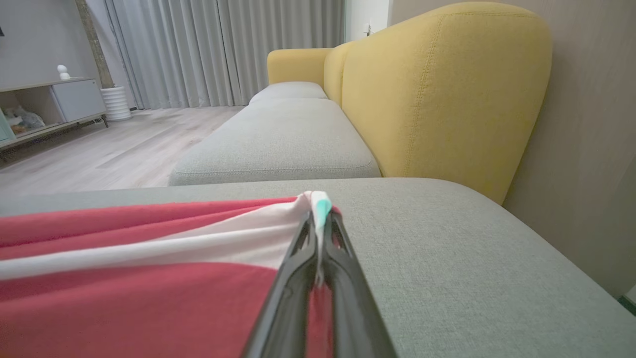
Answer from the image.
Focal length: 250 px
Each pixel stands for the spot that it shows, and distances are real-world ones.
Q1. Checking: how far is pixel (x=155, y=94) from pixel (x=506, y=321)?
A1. 4233 millimetres

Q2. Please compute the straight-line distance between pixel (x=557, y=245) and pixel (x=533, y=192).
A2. 129 millimetres

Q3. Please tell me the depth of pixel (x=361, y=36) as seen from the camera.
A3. 2221 millimetres

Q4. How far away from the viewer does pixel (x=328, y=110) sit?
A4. 1131 millimetres

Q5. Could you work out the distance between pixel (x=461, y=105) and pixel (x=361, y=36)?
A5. 2154 millimetres

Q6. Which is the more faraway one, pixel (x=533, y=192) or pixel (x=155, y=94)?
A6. Pixel (x=155, y=94)

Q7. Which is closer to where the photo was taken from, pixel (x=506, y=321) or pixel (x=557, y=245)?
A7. Pixel (x=506, y=321)

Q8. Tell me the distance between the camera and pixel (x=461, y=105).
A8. 501 millimetres

